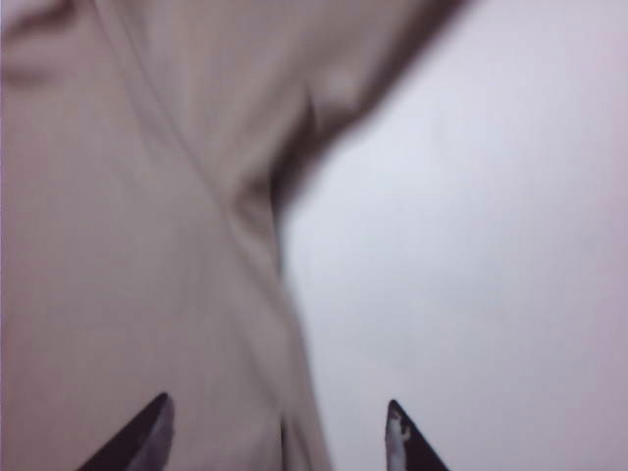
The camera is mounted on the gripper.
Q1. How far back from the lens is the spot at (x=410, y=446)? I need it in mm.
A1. It's 81 mm away.

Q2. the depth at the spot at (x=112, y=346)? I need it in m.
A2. The camera is 0.248 m from the spot at (x=112, y=346).

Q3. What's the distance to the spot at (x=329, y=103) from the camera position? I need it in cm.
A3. The spot at (x=329, y=103) sits about 20.0 cm away.

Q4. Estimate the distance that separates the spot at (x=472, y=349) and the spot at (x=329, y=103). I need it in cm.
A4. It comes to 11.9 cm.

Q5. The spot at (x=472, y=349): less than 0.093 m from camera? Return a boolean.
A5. False

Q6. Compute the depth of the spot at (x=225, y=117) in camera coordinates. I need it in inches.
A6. It's about 9.1 in away.

